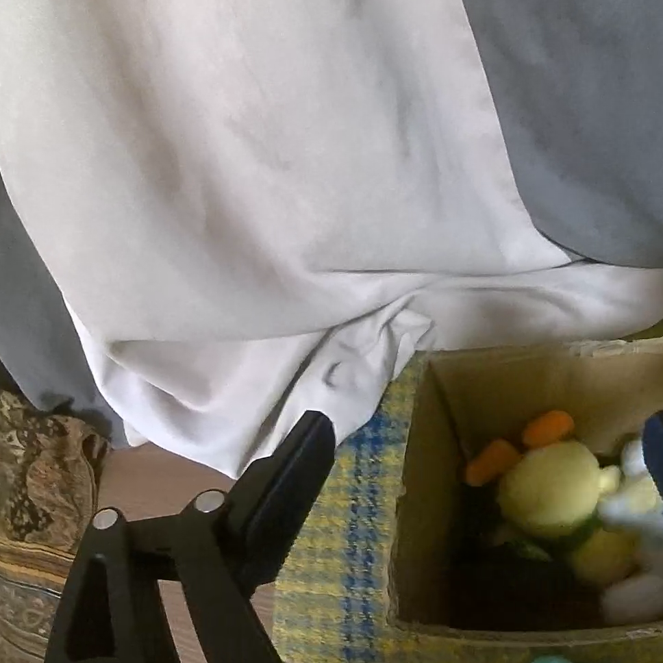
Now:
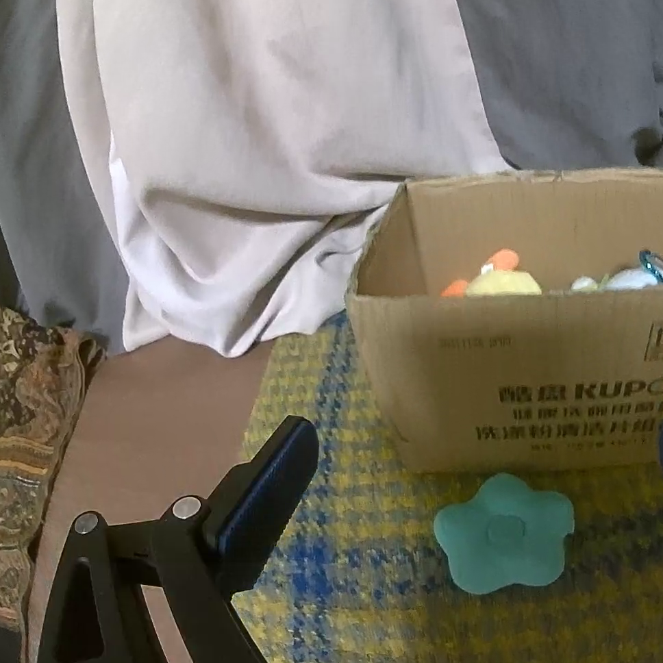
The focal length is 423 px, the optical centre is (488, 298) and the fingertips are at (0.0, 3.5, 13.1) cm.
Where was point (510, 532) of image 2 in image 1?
out of view
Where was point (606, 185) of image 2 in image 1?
out of view
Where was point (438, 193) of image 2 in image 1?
[472, 365]
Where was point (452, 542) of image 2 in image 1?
out of view
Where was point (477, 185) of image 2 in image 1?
[524, 360]
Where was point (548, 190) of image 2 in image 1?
[613, 361]
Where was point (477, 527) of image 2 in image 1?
out of view
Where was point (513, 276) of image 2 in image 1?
[567, 458]
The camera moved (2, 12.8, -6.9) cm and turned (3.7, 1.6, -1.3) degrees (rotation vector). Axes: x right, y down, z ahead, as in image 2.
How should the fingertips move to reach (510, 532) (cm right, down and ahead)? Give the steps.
In image 1: out of view, so can't triangulate
Estimated depth ≈ 20.9 cm
Right of the camera ≈ 1.2 cm
Down from the camera ≈ 13.0 cm
From the fingertips = (right, down, depth) - fingertips = (1.2, 13.0, 20.9) - (0.0, 3.5, 13.1) = (1.2, 9.5, 7.8) cm
Between the fingers? no
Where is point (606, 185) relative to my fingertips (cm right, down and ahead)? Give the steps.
In image 1: out of view, so can't triangulate
Estimated depth ≈ 29.0 cm
Right of the camera ≈ 8.6 cm
Down from the camera ≈ -8.2 cm
From the fingertips = (right, down, depth) - fingertips = (8.6, -8.2, 29.0) - (0.0, 3.5, 13.1) = (8.6, -11.7, 15.9) cm
Between the fingers? no
